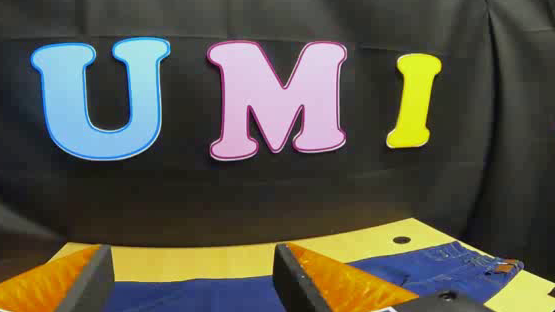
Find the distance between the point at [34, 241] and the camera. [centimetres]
Looks like 70.3 cm.
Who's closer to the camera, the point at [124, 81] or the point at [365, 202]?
Should be the point at [124, 81].
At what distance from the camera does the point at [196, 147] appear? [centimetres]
72.1 cm, roughly.
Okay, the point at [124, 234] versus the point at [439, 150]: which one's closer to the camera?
Closer: the point at [124, 234]
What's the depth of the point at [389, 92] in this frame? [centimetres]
83.6 cm from the camera.
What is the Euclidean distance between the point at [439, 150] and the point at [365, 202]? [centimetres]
Approximately 30.7 cm.
